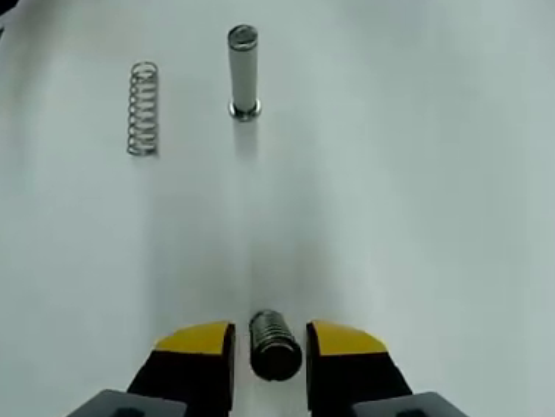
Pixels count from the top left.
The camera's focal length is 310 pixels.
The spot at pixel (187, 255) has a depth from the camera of 14 centimeters.
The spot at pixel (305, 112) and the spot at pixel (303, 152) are 2 centimeters apart.
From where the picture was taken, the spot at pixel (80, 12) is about 16 centimeters away.
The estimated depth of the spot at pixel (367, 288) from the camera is 14 centimeters.
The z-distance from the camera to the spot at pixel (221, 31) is 17 centimeters.
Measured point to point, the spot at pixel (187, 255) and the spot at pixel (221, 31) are 13 centimeters apart.
